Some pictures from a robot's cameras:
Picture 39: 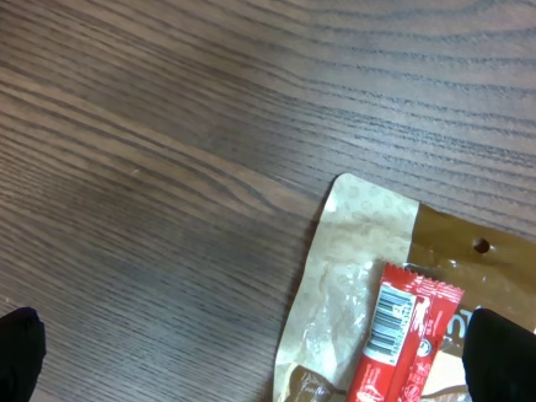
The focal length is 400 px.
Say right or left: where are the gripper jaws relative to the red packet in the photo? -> Left.
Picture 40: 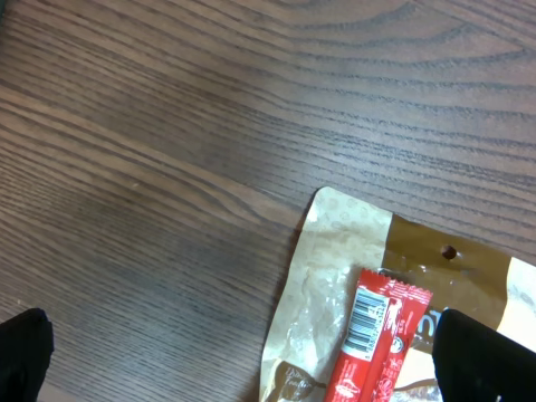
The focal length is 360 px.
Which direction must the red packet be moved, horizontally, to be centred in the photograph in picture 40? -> Left.
